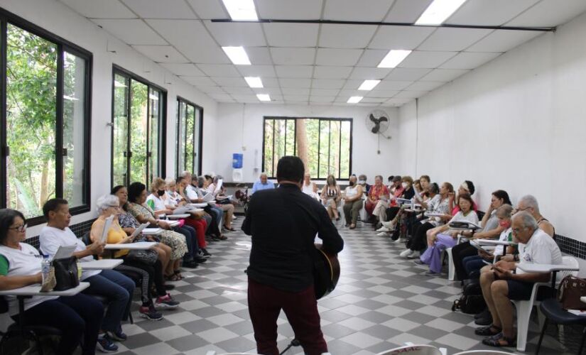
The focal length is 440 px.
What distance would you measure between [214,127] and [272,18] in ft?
26.7

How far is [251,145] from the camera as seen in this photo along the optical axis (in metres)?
13.4

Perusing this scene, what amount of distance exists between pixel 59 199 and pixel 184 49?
3952 millimetres

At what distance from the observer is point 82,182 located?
217 inches

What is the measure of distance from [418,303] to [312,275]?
2.95 m

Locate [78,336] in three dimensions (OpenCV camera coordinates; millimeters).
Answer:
(-1424, 1058, 2943)

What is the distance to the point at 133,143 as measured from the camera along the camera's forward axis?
23.7 ft

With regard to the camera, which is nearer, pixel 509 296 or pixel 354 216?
pixel 509 296

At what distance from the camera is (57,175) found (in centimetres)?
495

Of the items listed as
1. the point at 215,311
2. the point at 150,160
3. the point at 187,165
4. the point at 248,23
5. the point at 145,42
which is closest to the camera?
the point at 215,311

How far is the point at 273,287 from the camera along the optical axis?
7.49 ft

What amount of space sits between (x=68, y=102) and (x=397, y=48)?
439 cm

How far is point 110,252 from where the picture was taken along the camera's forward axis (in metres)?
4.19

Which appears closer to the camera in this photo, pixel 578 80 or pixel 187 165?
pixel 578 80

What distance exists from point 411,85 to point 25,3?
7.28 meters

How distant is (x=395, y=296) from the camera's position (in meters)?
5.18

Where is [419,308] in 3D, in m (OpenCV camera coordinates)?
(1.35, 1.40, 4.75)

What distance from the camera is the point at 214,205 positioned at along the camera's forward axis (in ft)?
30.1

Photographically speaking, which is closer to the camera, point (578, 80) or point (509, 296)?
point (509, 296)

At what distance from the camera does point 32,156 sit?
4.52m

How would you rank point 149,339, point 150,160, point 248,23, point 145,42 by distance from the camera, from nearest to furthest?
1. point 149,339
2. point 248,23
3. point 145,42
4. point 150,160

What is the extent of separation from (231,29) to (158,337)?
377 centimetres

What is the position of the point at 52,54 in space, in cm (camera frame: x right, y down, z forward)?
(-262, -134, 483)
